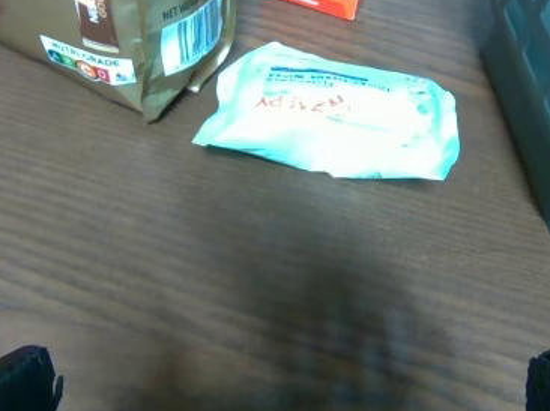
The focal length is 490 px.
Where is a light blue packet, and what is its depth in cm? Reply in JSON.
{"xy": [349, 120], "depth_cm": 23.4}
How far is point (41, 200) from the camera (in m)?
0.224
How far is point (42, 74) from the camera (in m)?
0.268
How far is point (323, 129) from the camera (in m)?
0.235
